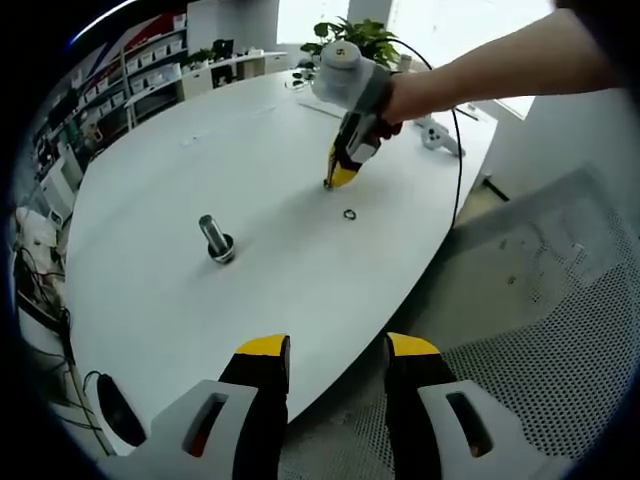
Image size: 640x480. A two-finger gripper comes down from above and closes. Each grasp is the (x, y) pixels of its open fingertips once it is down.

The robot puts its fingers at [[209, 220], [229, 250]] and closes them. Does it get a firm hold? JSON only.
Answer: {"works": true}

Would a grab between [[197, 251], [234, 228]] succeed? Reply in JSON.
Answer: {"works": true}

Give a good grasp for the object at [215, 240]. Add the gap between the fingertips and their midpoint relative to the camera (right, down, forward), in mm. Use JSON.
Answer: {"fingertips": [[192, 249], [238, 227]], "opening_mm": 62, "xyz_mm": [-137, -5, 218]}

